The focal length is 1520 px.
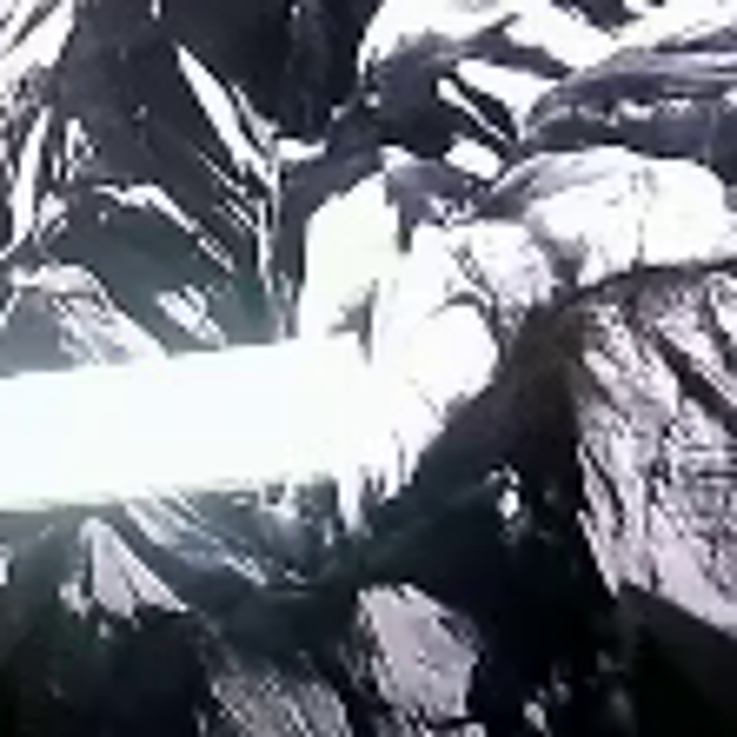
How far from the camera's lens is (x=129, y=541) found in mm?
358

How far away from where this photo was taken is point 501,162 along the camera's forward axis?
1.062 ft

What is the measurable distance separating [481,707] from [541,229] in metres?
0.11

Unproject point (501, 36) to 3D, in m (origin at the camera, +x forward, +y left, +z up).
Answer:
(0.318, -0.027, 0.068)

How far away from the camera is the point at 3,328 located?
1.159ft

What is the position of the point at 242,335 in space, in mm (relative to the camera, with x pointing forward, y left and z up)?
(342, 28, 7)

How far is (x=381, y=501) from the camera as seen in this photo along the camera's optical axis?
13.50 inches

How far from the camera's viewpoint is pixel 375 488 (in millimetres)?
343

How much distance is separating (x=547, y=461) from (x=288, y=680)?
3.21 inches

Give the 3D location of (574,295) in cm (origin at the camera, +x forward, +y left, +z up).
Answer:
(32.6, -4.3, 1.5)

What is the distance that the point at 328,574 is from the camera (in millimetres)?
349

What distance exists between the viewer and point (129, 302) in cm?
34.6

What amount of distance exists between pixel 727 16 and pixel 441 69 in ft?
0.19

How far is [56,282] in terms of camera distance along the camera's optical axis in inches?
13.73

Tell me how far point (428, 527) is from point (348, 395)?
0.04 m

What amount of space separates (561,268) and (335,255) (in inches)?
1.93

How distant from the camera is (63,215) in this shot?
0.34m

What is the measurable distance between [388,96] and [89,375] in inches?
3.72
